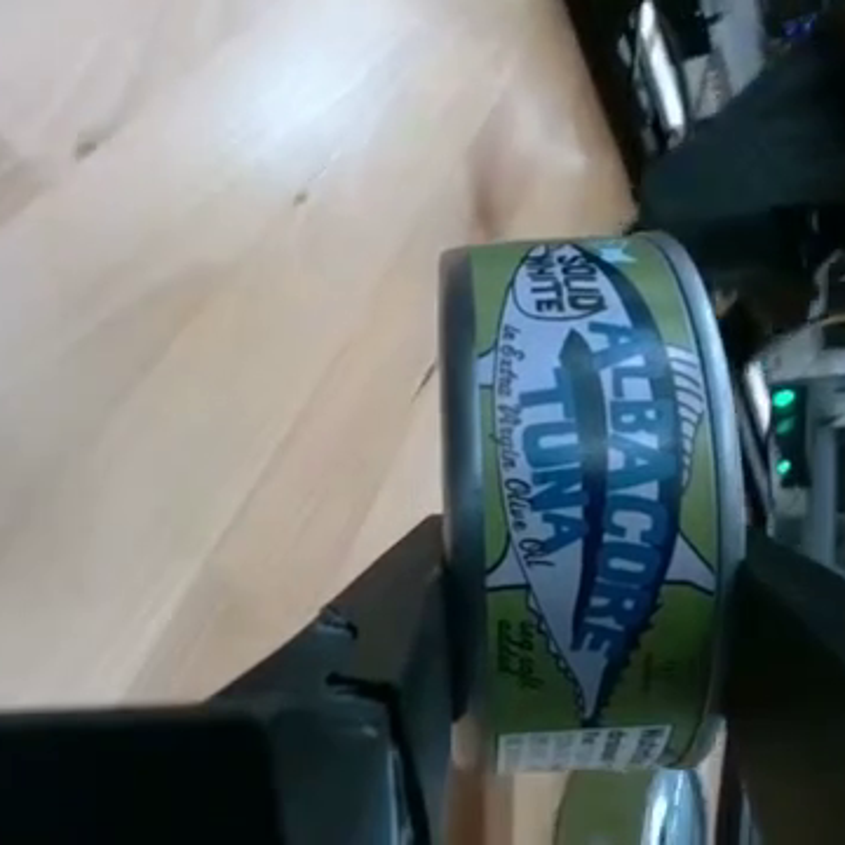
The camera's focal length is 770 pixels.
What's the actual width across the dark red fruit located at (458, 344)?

I don't see any dark red fruit in this image.

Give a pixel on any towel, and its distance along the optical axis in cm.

The camera can't see the towel from here.

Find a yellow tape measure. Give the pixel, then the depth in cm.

I can't answer that: there isn't a yellow tape measure in the photo.

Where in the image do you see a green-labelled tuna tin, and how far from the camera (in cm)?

(580, 503), 8.6 centimeters

